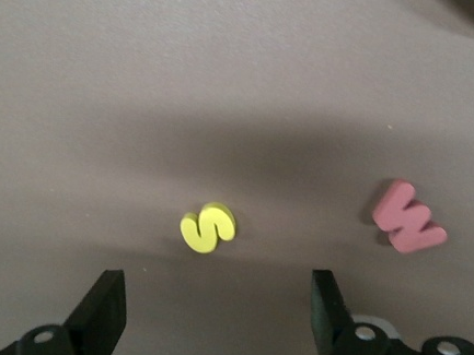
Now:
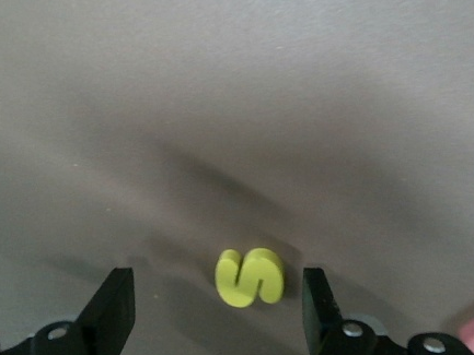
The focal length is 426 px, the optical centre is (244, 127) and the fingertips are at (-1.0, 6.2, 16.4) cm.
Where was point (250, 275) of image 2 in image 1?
[206, 223]
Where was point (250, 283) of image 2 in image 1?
[209, 231]
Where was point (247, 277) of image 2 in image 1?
[205, 226]
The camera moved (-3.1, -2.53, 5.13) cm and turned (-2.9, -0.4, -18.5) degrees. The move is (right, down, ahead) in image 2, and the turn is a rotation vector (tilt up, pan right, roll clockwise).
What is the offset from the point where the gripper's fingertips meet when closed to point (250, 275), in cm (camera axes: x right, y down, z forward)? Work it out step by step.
Same point in image 1: (206, 223)
Lens distortion: small
Corrected for the turn = (206, 223) rotated by (2.9, 0.4, 18.5) degrees = (185, 185)
Shift in y = 185 - 275 = -90 px
Pixels from centre = 185 - 127 = 58 px
Depth = (focal length × move down - pixels from centre × move ahead) / shift = (426 × (-2.53) - 58 × 5.13) / (-90) = (-1077.78 - 297.54) / (-90) = -1375.32 / (-90) = 15.3 cm
Right of the camera = (x - centre x) × depth / focal length = (250 - 244) × 15.3 / 426 = 0.2 cm
Down from the camera = (y - centre y) × depth / focal length = (275 - 127) × 15.3 / 426 = 5.3 cm
Offset = (right, down, depth) - fingertips = (0.2, 5.3, 15.3) - (-1.0, 6.2, 16.4) = (1.2, -0.9, -1.1) cm
Would closing now pinch that exact spot? yes
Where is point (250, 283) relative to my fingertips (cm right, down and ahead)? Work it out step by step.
Same point in image 1: (209, 231)
Lens distortion: small
Corrected for the turn = (209, 231) rotated by (2.9, 0.4, 18.5) degrees = (185, 193)
Shift in y = 193 - 283 = -90 px
Pixels from centre = 193 - 127 = 66 px
Depth = (focal length × move down - pixels from centre × move ahead) / shift = (426 × (-2.53) - 66 × 5.13) / (-90) = (-1077.78 - 338.58) / (-90) = -1416.36 / (-90) = 15.7 cm
Right of the camera = (x - centre x) × depth / focal length = (250 - 244) × 15.7 / 426 = 0.2 cm
Down from the camera = (y - centre y) × depth / focal length = (283 - 127) × 15.7 / 426 = 5.7 cm
Offset = (right, down, depth) - fingertips = (0.2, 5.7, 15.7) - (-1.0, 6.2, 16.4) = (1.2, -0.5, -0.7) cm
Would closing now pinch that exact spot? yes
